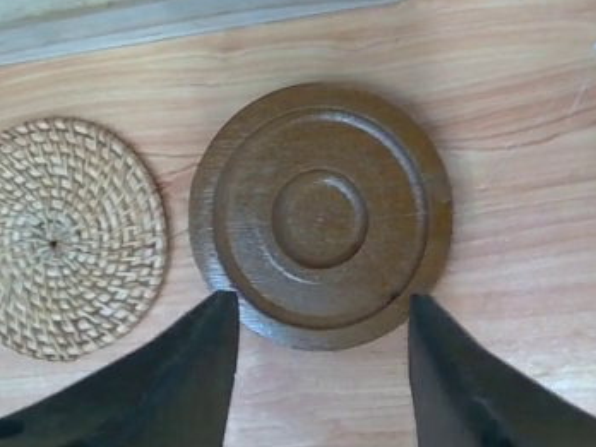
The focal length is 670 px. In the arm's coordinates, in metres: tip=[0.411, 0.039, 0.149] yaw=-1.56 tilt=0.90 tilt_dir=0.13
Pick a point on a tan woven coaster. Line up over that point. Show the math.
Tan woven coaster: pixel (55, 226)
Spot straight below the gripper: (376, 278)
Error right in the image ≈ -0.143 m
Error up in the image ≈ 0.021 m
Image right, in the arm's axes = (cos(yaw), sin(yaw)) = (cos(-1.56), sin(-1.56)) = (0.011, -1.000)
Image up, in the arm's axes = (-sin(yaw), cos(yaw)) = (1.000, 0.011)
Move = error right × image right + error up × image up = -0.143 × (0.011, -1.000) + 0.021 × (1.000, 0.011) = (0.019, 0.143) m
Target = tip + move = (0.411, 0.039) + (0.019, 0.143) = (0.430, 0.182) m
Length of the move = √(0.019² + 0.143²) = 0.144 m
Lined up already (within 0.02 m)? 0.144 ≥ 0.02, so no
